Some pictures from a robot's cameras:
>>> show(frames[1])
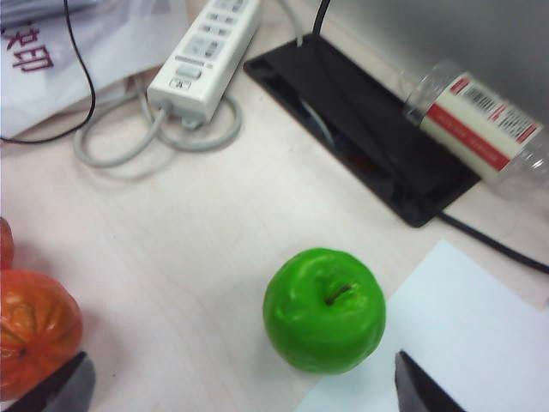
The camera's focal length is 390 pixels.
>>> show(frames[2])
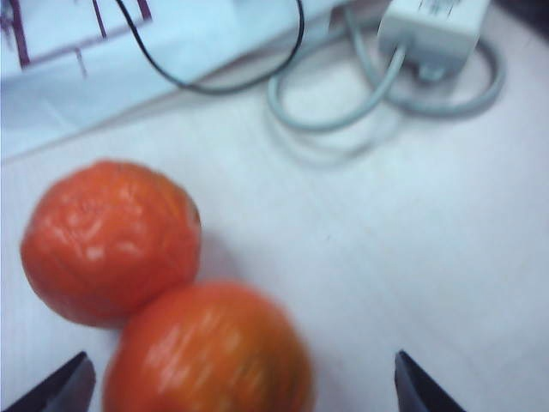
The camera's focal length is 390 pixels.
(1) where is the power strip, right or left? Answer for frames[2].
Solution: right
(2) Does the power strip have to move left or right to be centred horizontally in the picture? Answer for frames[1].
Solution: right
